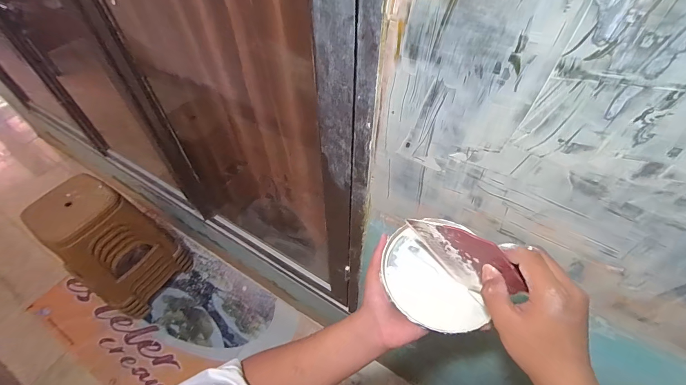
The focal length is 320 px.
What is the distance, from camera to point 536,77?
1.026 feet

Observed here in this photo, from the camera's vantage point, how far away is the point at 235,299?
150.7cm

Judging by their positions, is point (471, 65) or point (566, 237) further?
point (566, 237)

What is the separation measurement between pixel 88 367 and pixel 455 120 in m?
1.72

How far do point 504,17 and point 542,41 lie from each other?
0.04 m

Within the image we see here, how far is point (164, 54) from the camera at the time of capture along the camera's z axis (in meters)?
1.11

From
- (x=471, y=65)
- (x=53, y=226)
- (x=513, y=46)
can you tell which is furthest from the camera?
(x=53, y=226)

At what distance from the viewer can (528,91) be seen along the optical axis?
326 mm

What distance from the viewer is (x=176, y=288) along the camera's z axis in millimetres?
1518

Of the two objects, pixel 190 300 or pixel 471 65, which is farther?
pixel 190 300

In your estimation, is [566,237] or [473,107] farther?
[566,237]

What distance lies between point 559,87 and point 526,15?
7.5 centimetres

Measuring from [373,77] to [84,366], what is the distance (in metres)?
1.67

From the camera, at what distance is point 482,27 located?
0.31 m

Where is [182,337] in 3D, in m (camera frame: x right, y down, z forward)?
(-0.707, 0.639, 1.417)

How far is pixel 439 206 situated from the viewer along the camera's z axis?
20.07 inches

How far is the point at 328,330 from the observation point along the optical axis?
0.42 metres

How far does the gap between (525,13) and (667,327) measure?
0.46 metres

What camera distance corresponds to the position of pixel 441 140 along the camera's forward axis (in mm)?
426

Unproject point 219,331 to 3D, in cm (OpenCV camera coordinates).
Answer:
(-54.7, 61.8, 142.5)

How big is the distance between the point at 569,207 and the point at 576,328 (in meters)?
0.16

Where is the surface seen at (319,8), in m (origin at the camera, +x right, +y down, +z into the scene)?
(-0.029, -0.231, 0.403)

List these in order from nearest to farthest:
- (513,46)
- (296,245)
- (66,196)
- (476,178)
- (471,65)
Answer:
(513,46) < (471,65) < (476,178) < (66,196) < (296,245)
